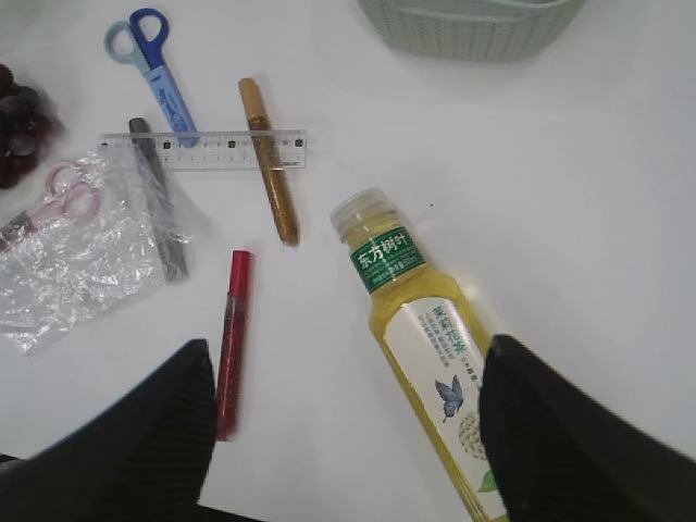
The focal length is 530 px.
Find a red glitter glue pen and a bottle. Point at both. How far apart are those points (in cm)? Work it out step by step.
Red glitter glue pen: pixel (235, 314), depth ≈ 37.2 cm
Bottle: pixel (433, 339), depth ≈ 29.8 cm
Gap across the image ≈ 12.6 cm
Depth gap = 37.2 − 29.8 = 7.4 cm
Distance = √(gap across the image² + depth gap²) = √(12.6² + 7.4²) = 14.6 cm
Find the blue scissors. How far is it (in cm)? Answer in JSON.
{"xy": [146, 57], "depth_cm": 42.4}
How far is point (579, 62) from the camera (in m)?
0.366
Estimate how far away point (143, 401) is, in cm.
8.9
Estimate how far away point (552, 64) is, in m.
0.369
